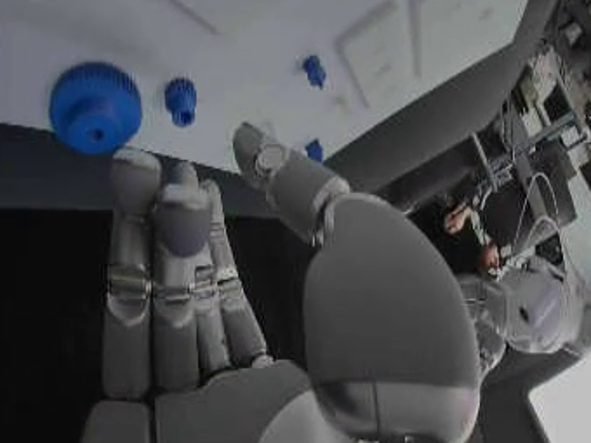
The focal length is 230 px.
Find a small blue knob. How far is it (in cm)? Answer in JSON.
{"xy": [181, 99], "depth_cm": 13.2}
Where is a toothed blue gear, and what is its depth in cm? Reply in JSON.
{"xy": [94, 105], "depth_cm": 10.3}
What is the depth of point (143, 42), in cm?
10.3
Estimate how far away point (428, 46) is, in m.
0.166
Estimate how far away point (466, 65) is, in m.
0.201
